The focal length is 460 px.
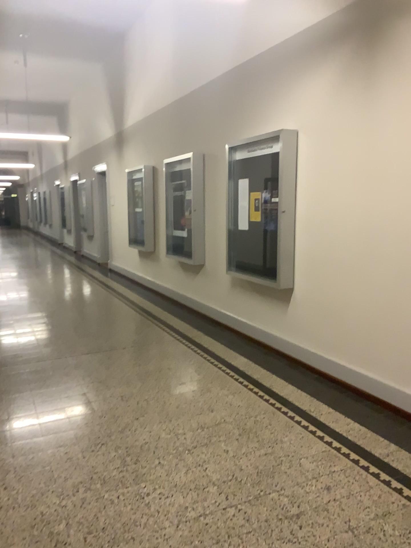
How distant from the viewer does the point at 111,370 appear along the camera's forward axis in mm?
4227

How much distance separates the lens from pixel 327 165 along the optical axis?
12.7 feet

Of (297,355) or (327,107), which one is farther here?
(297,355)

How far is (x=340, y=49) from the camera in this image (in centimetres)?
365

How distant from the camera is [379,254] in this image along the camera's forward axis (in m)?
3.44

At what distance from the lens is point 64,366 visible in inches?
170

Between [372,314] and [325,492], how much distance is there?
154 centimetres

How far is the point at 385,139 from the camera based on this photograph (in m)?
3.29

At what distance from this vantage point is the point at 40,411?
134 inches

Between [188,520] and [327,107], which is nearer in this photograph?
[188,520]

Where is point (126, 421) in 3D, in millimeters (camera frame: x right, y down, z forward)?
(-551, 1082, 3217)

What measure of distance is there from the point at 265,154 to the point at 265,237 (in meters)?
0.84

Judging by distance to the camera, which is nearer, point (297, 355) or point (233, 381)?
point (233, 381)

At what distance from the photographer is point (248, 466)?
2.66 meters

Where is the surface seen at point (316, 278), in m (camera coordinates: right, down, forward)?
(1.01, 0.09, 4.13)

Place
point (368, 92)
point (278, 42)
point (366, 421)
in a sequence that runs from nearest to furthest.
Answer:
1. point (366, 421)
2. point (368, 92)
3. point (278, 42)

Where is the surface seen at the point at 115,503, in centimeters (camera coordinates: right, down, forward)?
(-46, 121, 236)

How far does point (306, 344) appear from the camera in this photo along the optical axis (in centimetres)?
431

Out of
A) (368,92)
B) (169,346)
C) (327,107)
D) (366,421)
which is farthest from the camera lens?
(169,346)

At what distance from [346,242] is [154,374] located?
204cm

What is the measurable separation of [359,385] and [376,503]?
139cm

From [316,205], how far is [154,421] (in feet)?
7.48

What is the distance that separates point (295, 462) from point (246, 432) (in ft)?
1.46
